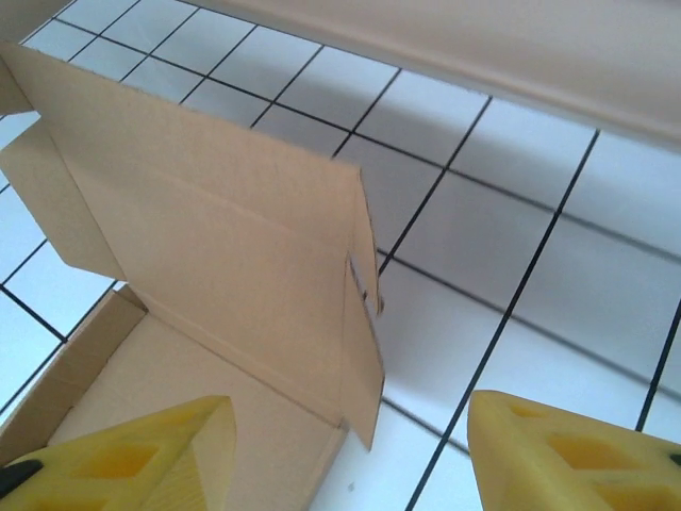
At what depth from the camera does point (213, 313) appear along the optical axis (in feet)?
0.893

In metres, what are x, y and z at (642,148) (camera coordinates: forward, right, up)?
(0.356, 0.258, 0.095)

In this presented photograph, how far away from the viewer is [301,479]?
0.914 feet

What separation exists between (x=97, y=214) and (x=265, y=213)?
6.15 inches

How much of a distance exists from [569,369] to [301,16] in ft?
1.547

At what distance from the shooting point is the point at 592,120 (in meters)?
0.376

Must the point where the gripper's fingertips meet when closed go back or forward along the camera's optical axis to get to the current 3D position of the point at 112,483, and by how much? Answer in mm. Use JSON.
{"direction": "back", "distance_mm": 34}

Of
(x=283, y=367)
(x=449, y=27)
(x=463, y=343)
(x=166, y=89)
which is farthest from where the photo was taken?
(x=166, y=89)

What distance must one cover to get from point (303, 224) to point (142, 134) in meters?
0.083

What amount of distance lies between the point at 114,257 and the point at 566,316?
0.328m

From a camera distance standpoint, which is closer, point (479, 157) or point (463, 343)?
point (463, 343)

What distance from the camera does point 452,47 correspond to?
42.3cm

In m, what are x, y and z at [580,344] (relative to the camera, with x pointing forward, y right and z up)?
(0.292, 0.168, -0.059)

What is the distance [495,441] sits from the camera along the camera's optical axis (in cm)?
7.7

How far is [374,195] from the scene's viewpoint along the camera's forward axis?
37.4cm

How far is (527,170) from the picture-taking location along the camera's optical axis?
0.362 metres

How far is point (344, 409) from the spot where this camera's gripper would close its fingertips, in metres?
0.165

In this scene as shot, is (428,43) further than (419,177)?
Yes

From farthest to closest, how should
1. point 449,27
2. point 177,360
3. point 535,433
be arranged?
point 449,27
point 177,360
point 535,433

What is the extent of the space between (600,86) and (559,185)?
104 mm

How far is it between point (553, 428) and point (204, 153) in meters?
0.146

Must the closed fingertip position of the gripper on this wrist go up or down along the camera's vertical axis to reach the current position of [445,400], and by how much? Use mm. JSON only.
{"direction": "down", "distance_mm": 63}

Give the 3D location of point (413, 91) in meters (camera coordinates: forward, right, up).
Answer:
(0.424, 0.074, 0.171)

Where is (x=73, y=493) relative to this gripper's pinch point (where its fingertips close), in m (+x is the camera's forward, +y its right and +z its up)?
(-0.035, -0.039, 0.002)

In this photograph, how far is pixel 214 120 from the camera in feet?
0.485

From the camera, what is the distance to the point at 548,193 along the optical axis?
35.0 cm
